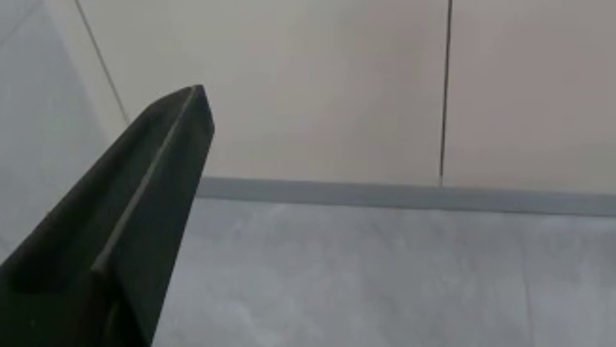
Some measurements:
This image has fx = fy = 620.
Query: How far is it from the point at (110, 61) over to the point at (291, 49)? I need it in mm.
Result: around 229 millimeters
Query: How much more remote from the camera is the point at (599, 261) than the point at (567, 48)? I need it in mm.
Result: around 232 millimeters
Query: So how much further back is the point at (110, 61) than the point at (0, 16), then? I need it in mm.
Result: around 113 millimeters
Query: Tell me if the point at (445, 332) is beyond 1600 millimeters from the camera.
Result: no
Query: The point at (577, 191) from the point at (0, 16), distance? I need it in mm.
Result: around 719 millimeters
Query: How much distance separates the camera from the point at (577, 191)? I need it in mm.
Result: around 809 millimeters
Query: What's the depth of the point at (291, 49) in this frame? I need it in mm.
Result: around 711 millimeters
